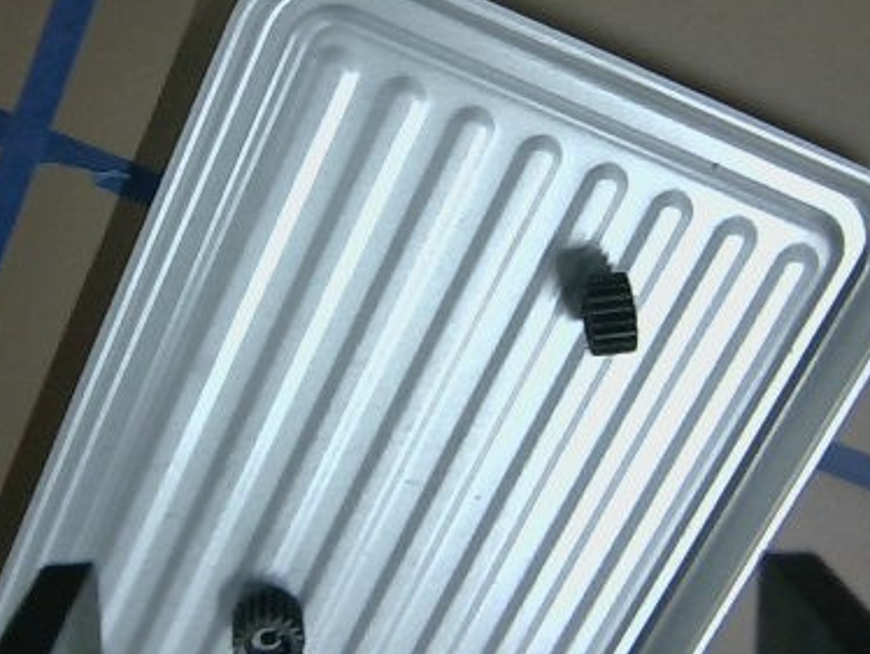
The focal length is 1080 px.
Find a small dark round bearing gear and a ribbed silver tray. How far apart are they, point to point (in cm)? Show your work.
Small dark round bearing gear: pixel (268, 617), depth ≈ 31.2 cm
Ribbed silver tray: pixel (345, 401), depth ≈ 30.7 cm
Offset in the image plane ≈ 6.7 cm
Depth offset = 31.2 − 30.7 = 0.5 cm
Distance = √(offset in the image plane² + depth offset²) = √(6.7² + 0.5²) = 6.7 cm
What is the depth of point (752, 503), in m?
0.32
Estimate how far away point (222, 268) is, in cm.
29.3
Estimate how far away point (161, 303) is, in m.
0.29
